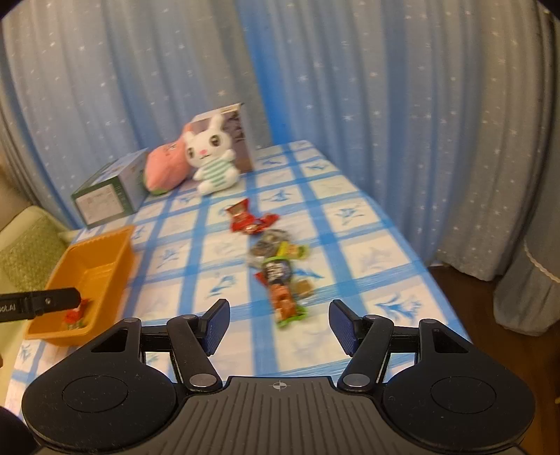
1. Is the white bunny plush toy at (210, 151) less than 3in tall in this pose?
nope
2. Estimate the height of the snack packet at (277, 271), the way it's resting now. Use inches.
It stands 1.1in high.
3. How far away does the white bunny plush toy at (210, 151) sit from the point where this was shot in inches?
Close to 23.4in.
